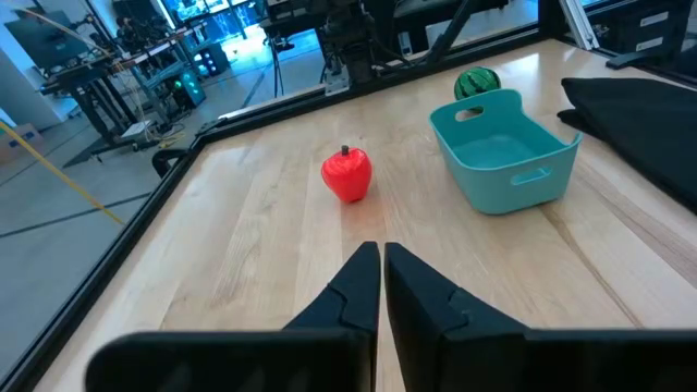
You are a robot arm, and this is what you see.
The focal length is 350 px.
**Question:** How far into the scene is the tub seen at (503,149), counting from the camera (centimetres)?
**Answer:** 39.6

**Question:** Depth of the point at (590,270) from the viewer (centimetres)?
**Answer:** 24.9

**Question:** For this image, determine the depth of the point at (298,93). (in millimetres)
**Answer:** 801

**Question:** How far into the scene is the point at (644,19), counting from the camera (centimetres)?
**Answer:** 62.8

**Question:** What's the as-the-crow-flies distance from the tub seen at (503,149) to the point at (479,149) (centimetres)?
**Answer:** 2.6

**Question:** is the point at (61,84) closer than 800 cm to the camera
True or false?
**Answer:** true

